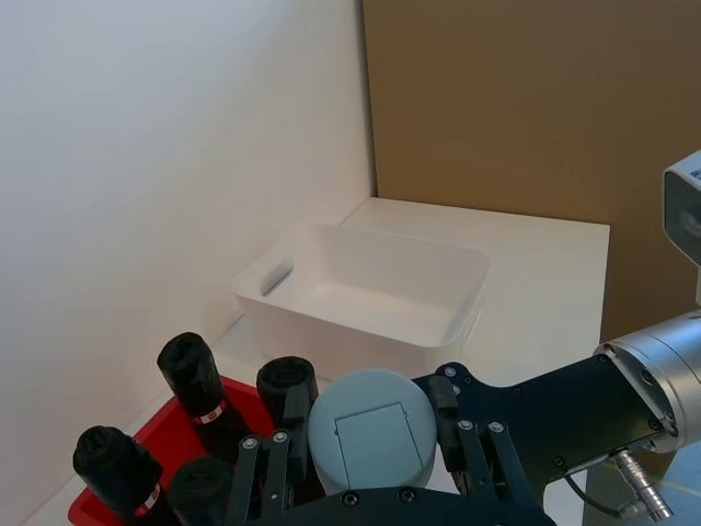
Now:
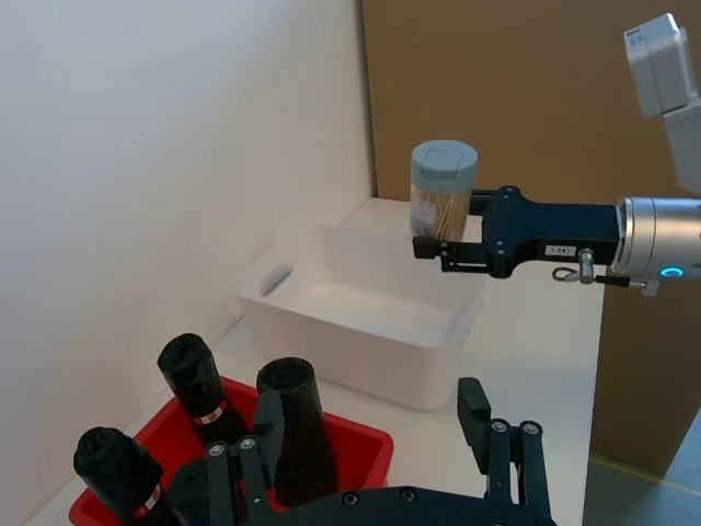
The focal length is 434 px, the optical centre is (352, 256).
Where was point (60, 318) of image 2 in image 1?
[60, 317]
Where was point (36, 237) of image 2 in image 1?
[36, 235]
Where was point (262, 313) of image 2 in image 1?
[262, 313]
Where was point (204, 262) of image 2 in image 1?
[204, 261]
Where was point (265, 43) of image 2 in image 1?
[265, 42]
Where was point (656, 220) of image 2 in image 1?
moved
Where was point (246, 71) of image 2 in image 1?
[247, 70]
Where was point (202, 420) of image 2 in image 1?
[201, 419]
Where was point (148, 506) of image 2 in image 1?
[147, 506]
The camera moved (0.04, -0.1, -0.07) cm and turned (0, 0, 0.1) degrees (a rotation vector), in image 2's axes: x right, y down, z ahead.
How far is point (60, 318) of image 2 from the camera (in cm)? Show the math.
Same point in image 1: (60, 317)
Lens distortion: small
Corrected for the turn = (60, 317) rotated by (0, 0, -0.1) degrees = (60, 318)
Shift in x = 60 − 60 = 0 px, too small to triangulate
Estimated depth ≈ 43.4 cm
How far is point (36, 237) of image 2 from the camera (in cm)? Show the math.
Same point in image 1: (36, 235)
Lens distortion: small
Corrected for the turn = (36, 235) rotated by (0, 0, -0.1) degrees = (36, 236)
Shift in y = 236 − 237 = -1 px, too small to triangulate
Estimated depth ≈ 40.3 cm
